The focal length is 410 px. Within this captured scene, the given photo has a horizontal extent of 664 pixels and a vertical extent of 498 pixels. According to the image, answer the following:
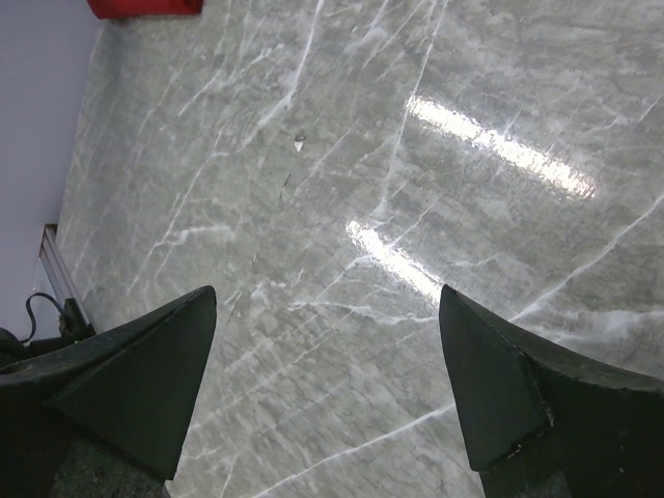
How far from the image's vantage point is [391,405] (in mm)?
259

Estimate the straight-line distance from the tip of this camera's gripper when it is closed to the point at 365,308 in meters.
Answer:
0.13

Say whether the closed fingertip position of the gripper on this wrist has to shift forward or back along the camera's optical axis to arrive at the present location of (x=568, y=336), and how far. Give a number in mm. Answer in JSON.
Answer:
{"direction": "forward", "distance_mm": 44}

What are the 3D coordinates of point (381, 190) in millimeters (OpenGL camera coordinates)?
(27, 37, -265)

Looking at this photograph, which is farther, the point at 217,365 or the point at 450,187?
the point at 217,365

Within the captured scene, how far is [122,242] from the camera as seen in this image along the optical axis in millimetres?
532

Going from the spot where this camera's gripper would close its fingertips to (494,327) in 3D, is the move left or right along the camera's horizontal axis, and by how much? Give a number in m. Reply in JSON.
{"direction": "right", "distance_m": 0.044}

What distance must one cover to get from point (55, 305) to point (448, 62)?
78.0cm

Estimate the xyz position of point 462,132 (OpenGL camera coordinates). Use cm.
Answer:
(6.9, 6.4, -22.9)

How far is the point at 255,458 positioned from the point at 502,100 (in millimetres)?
333

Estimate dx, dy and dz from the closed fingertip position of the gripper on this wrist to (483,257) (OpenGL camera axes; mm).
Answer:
(83, 12, -71)

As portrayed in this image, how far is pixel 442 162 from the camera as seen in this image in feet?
0.78

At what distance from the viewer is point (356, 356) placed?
278 mm

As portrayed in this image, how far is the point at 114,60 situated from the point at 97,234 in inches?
9.69

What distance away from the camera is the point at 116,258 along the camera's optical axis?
546 mm

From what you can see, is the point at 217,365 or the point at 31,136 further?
the point at 31,136

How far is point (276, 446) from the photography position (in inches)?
13.06

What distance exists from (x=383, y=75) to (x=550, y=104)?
0.11 m

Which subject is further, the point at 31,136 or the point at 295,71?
the point at 31,136

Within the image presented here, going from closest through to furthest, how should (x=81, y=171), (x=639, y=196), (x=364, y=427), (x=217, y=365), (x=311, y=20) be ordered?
(x=639, y=196) < (x=364, y=427) < (x=311, y=20) < (x=217, y=365) < (x=81, y=171)

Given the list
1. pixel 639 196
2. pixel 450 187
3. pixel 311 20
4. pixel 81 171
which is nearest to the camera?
pixel 639 196

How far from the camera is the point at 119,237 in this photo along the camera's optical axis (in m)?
0.54

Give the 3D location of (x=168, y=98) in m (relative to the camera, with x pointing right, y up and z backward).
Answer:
(-0.191, 0.166, -0.452)

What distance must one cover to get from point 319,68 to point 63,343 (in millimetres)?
565

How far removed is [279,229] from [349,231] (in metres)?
0.07

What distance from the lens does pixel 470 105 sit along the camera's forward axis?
0.739 feet

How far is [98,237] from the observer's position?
1.943ft
